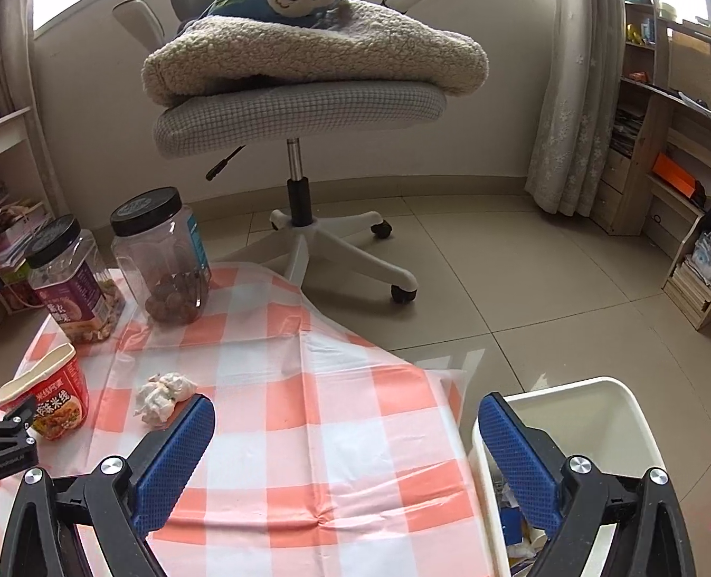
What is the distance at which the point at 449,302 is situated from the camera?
2.626 feet

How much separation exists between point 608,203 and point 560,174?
0.324 meters

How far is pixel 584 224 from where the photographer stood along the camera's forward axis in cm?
117.0

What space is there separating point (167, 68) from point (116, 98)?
2.849 ft

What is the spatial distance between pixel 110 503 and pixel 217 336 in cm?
33.8

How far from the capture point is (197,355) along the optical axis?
34.0 centimetres

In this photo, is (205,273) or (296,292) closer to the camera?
(205,273)

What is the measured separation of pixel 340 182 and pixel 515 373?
935mm

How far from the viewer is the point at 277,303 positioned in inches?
15.81

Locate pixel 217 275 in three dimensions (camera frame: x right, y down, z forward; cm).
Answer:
(-20.8, -2.1, 46.2)

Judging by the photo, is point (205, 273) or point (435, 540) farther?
point (205, 273)

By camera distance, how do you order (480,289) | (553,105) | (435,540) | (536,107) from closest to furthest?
1. (435,540)
2. (480,289)
3. (553,105)
4. (536,107)

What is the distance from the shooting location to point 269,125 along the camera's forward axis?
0.370 m

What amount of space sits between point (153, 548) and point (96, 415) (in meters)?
0.179

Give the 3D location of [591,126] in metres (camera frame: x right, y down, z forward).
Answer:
(0.894, -0.629, 0.876)

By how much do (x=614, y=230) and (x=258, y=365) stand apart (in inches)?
60.19

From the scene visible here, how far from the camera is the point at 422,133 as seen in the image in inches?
45.21

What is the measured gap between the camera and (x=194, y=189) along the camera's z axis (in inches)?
43.80

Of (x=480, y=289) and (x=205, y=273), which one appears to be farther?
(x=480, y=289)

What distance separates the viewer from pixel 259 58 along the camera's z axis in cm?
33.8

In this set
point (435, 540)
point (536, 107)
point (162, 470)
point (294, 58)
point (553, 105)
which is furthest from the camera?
point (536, 107)

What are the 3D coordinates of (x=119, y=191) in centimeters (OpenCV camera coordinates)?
(-93.5, -40.4, 100.9)

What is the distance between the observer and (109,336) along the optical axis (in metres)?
0.361
